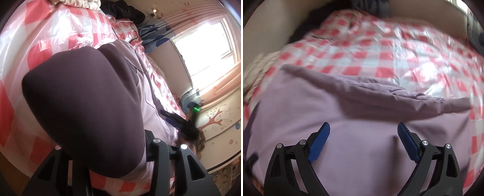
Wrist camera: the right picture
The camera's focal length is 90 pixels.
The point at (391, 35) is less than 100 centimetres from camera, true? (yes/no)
yes

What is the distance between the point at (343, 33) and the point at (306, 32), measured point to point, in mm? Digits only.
306

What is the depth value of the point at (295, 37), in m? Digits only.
0.427

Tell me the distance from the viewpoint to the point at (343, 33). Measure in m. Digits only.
0.519

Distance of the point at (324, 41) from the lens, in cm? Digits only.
49.5

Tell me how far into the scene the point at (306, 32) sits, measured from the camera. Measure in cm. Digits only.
47.8

